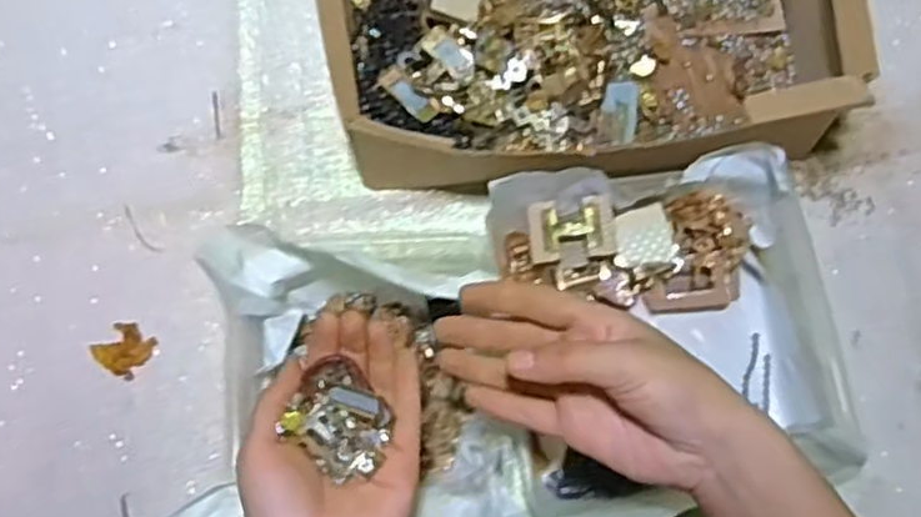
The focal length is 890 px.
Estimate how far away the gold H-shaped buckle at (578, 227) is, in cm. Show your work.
Opposite edges: (527, 231), (615, 231)
Physical span ≈ 5.5 cm
Apparent span = 615 - 527 = 88 px
Distance = focal length · physical span / apparent span = 890 · 5.5 / 88 = 55.6 cm
